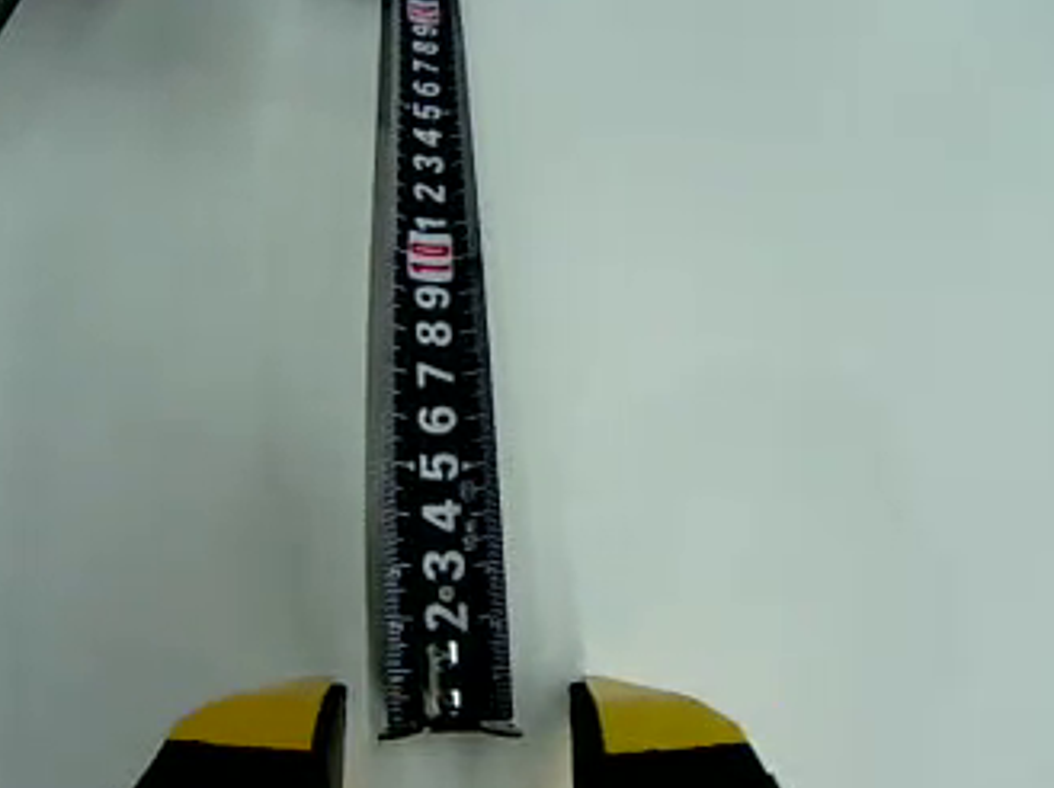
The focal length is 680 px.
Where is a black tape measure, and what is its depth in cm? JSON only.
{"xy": [446, 645], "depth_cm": 11.9}
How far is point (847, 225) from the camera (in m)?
0.18
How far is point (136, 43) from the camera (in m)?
0.21
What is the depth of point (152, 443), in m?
0.15
